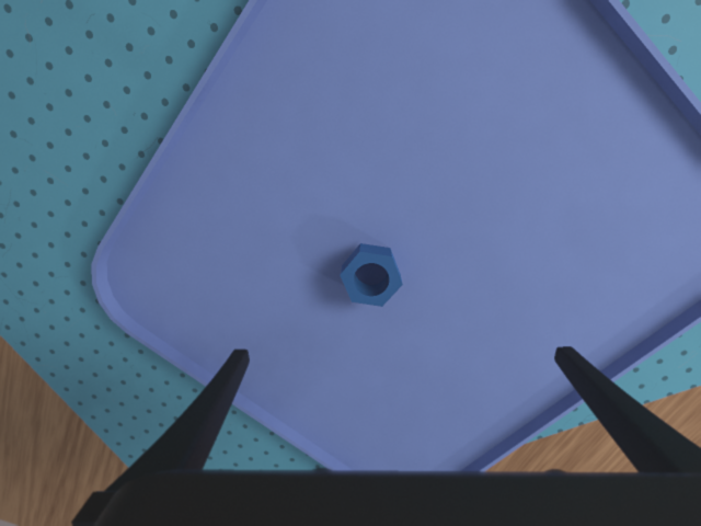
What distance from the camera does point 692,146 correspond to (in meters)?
0.15

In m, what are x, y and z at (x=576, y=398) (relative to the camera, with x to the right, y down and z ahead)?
(0.122, 0.073, 0.187)

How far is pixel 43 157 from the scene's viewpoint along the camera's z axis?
16.6cm

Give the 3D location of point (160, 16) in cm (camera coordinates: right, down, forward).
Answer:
(-7.9, -10.2, 14.4)

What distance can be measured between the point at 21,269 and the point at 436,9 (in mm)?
241

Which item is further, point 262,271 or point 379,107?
point 262,271

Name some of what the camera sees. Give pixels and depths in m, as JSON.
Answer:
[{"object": "nut", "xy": [370, 290], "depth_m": 0.169}, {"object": "tray", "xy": [444, 168], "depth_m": 0.155}]

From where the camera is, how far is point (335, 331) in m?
0.19

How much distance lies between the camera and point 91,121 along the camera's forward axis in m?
0.16

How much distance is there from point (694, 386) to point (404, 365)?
0.16 meters

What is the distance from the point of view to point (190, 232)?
0.17m

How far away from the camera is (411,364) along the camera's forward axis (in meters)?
0.19

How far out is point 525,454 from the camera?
0.21 m

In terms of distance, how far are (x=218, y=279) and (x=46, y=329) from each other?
0.11m

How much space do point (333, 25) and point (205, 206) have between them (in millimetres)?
97

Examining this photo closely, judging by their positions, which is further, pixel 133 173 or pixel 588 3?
pixel 133 173

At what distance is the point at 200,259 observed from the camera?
17.6cm

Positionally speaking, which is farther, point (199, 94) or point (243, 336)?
point (243, 336)
